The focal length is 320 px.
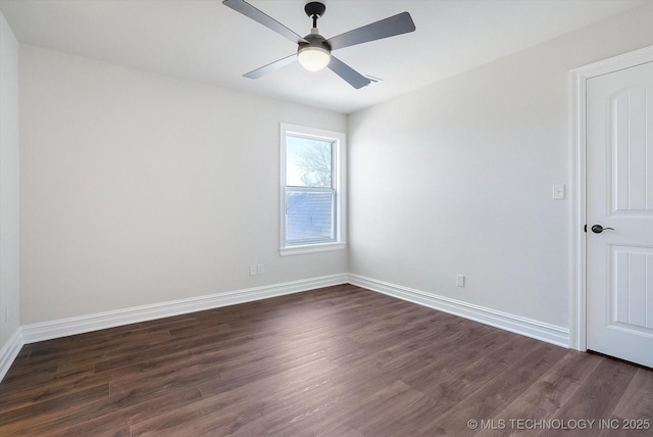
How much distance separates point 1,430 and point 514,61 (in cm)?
439

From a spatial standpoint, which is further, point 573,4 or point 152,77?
point 152,77

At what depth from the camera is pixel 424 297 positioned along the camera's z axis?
3.72m

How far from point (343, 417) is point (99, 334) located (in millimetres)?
2448

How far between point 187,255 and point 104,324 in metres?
0.96

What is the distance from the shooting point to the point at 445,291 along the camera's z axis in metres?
3.52

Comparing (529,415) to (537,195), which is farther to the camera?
(537,195)

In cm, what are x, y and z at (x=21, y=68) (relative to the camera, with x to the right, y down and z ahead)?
(-257, -126, 267)

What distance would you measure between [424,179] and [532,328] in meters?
1.83

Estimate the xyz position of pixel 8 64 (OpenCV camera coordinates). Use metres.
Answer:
(-2.41, -1.17, 2.40)

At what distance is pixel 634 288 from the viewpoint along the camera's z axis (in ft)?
7.52

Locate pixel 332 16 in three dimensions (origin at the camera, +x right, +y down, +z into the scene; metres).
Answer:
(0.04, -1.47, 2.30)

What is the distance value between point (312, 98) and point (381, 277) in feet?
8.28

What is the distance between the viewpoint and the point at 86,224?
2945 mm

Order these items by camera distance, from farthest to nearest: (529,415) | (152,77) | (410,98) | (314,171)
(314,171) > (410,98) > (152,77) > (529,415)

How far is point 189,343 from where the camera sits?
2689 millimetres

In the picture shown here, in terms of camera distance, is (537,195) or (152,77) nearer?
(537,195)

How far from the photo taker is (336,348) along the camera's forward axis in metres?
2.57

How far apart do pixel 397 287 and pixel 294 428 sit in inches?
104

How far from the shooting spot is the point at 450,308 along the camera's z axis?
11.3 ft

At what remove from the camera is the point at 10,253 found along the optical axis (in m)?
2.41

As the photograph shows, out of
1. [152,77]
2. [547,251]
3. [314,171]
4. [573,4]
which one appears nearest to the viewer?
[573,4]

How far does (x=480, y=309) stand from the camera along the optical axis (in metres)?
3.19
